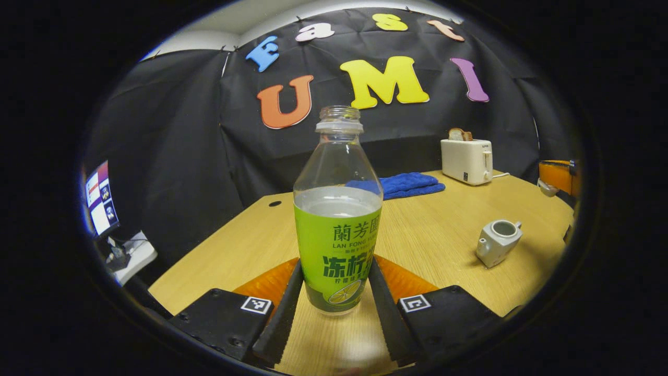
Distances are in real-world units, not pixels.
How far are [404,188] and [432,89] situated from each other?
1.708ft

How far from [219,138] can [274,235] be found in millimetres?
709

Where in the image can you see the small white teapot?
(497, 241)

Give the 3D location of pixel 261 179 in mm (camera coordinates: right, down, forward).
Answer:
(-351, -67, 748)

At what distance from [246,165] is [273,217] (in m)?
0.423

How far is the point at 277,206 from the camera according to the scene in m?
0.570

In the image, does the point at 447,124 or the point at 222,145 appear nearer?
the point at 447,124

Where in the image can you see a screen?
(100, 198)

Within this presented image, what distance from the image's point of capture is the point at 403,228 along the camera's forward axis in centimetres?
30.5

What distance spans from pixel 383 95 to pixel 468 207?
0.540 m

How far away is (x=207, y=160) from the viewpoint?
24.91 inches

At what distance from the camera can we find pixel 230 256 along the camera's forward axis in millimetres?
289

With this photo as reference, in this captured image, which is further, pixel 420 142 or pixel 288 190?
pixel 288 190

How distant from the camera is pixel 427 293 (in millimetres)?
67

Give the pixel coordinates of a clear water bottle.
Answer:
[337,219]

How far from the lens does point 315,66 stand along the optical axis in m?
0.539

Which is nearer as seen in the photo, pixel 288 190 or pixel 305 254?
pixel 305 254

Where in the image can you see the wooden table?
(433, 234)

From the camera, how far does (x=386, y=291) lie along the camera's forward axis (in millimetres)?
85

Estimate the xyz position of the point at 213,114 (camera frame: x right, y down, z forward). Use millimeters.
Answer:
(-654, -475, 626)

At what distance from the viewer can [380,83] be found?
516mm
